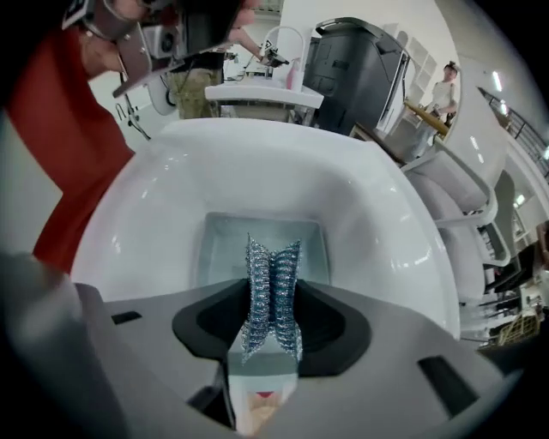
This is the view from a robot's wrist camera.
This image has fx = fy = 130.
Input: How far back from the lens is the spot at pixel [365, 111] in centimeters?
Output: 59.4
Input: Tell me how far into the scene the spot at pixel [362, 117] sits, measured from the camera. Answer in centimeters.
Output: 63.2
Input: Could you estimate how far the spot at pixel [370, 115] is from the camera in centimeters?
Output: 61.4
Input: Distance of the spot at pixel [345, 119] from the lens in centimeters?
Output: 65.9
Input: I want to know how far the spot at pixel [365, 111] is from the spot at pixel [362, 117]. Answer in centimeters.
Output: 4.8
